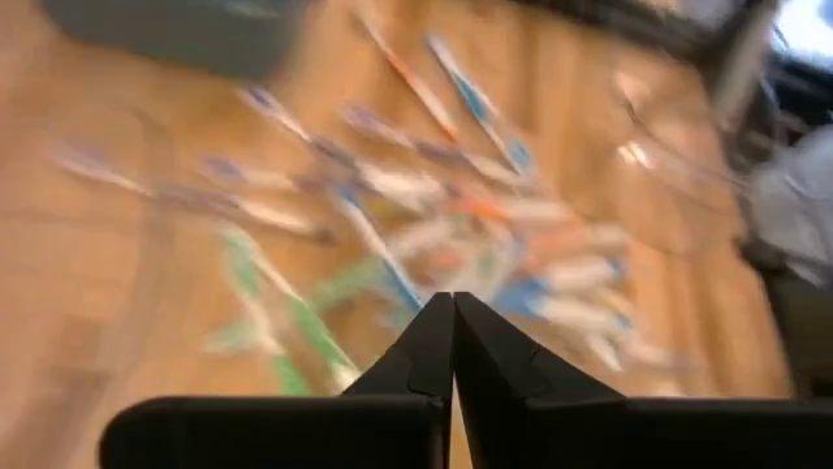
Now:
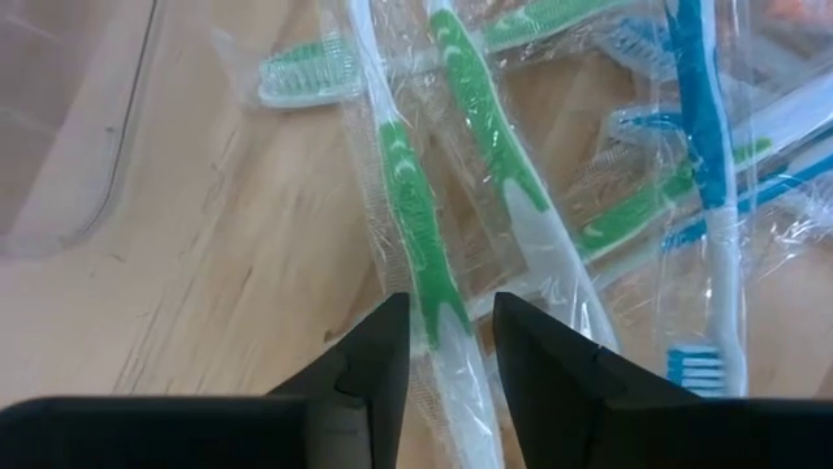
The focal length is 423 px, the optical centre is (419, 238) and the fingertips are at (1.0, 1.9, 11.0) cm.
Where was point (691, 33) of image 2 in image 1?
[404, 284]
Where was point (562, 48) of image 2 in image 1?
[350, 300]
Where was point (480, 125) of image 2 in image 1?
[317, 342]
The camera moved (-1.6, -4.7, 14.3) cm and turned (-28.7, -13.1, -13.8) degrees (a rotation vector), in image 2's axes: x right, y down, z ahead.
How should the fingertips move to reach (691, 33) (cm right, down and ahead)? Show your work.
In image 1: (404, 284)
Lens distortion: small
With the camera's turn undone = (404, 284) rotated by (28.7, 13.1, 13.8) degrees = (522, 70)
Shift in x = 522 - 691 = -169 px
Pixels from centre = 522 - 419 = 103 px
Depth = (focal length * move right - pixels from centre * move ahead) / shift = (423 * (-1.6) - 103 * 14.3) / (-169) = (-676.8 - 1472.9) / (-169) = -2149.7 / (-169) = 12.7 cm
Right of the camera = (x - centre x) * depth / focal length = (691 - 419) * 12.7 / 423 = 8.2 cm
Down from the camera = (y - centre y) * depth / focal length = (33 - 238) * 12.7 / 423 = -6.2 cm
Offset = (right, down, depth) - fingertips = (8.2, -6.2, 12.7) - (1.0, 1.9, 11.0) = (7.2, -8.1, 1.7) cm
Between the fingers? no
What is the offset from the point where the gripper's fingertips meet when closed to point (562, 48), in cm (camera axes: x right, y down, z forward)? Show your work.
In image 1: (350, 300)
Lens distortion: small
With the camera's turn undone = (350, 300) rotated by (28.7, 13.1, 13.8) degrees = (461, 75)
Shift in x = 461 - 562 = -101 px
Pixels from centre = 461 - 419 = 42 px
Depth = (focal length * move right - pixels from centre * move ahead) / shift = (423 * (-1.6) - 42 * 14.3) / (-101) = (-676.8 - 600.6) / (-101) = -1277.4 / (-101) = 12.6 cm
Right of the camera = (x - centre x) * depth / focal length = (562 - 419) * 12.6 / 423 = 4.3 cm
Down from the camera = (y - centre y) * depth / focal length = (48 - 238) * 12.6 / 423 = -5.7 cm
Offset = (right, down, depth) - fingertips = (4.3, -5.7, 12.6) - (1.0, 1.9, 11.0) = (3.3, -7.6, 1.6) cm
Between the fingers? no
